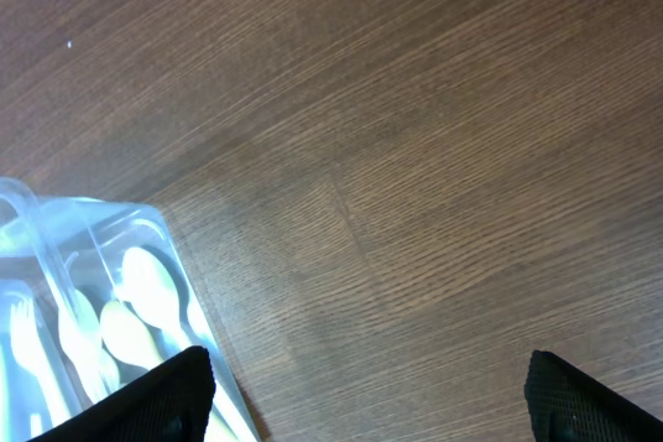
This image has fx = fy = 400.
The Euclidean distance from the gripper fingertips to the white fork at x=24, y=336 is 35.1 centimeters.
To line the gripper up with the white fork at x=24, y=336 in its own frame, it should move 27.2 centimeters left and 14.0 centimeters down.
